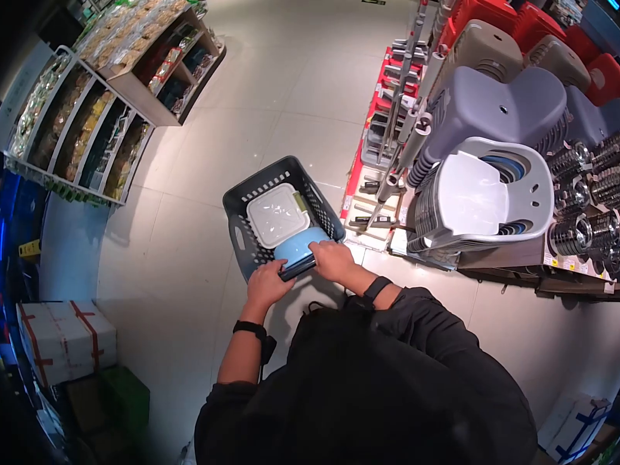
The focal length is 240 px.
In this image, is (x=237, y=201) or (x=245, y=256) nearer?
(x=245, y=256)

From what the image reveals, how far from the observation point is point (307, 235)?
3.550ft

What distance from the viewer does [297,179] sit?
3.630 ft

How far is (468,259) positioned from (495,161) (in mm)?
634

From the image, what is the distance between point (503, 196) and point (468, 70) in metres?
0.55

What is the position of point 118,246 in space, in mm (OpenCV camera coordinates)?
(-1653, 124, 1536)

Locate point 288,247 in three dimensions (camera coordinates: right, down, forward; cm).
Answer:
(-9.8, 6.8, 106.2)

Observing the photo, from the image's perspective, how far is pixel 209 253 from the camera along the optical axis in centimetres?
143.5

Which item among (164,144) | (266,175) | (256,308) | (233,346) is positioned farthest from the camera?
(164,144)

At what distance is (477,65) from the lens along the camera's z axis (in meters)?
0.62

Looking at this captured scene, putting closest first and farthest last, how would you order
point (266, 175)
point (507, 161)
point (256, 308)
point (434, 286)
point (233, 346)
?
point (233, 346), point (256, 308), point (507, 161), point (266, 175), point (434, 286)

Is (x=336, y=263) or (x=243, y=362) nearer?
(x=243, y=362)

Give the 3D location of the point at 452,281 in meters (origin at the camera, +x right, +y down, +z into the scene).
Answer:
(0.841, 0.298, 1.209)

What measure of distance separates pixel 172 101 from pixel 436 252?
209.0 cm

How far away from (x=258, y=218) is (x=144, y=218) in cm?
111.4

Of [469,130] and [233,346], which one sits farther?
[469,130]

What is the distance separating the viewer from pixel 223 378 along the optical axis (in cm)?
35.4

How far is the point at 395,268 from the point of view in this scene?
1280 mm

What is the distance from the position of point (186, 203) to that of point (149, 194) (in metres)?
0.39

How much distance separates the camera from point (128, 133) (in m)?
1.37

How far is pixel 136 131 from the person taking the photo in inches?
55.80

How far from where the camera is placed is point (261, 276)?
53.2 centimetres

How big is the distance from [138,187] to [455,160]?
6.839ft
